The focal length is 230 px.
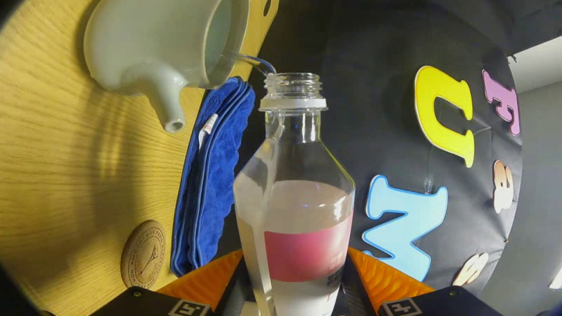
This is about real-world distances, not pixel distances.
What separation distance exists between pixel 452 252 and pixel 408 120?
55.3cm

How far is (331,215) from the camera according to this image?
0.294 ft

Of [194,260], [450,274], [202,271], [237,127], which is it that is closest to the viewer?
[202,271]

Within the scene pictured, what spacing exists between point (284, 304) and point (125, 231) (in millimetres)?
135

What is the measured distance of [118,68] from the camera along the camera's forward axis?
0.222 ft

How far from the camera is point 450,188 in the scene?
21.70 inches

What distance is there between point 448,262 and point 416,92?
2.204 ft

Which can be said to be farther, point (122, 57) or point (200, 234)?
point (200, 234)

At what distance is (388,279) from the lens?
88 mm

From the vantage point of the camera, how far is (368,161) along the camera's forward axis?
530mm

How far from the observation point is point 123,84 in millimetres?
75

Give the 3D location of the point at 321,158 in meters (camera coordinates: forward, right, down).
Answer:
(0.099, 0.018, 0.000)

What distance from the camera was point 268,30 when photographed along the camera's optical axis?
0.57 metres

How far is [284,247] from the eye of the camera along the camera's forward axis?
0.09 m

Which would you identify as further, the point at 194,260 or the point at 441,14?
the point at 441,14

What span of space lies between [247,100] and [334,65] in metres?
0.34

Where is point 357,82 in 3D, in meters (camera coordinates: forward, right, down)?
(0.546, 0.206, -0.230)

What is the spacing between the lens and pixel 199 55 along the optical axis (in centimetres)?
6.6

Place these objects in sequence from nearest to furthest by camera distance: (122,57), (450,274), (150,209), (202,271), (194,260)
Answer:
1. (122,57)
2. (202,271)
3. (150,209)
4. (194,260)
5. (450,274)

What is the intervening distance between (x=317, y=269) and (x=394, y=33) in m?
0.81

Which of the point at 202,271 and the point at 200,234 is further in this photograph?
the point at 200,234

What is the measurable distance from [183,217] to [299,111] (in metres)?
0.24

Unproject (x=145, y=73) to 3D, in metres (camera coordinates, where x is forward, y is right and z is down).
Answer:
(0.069, -0.053, -0.037)
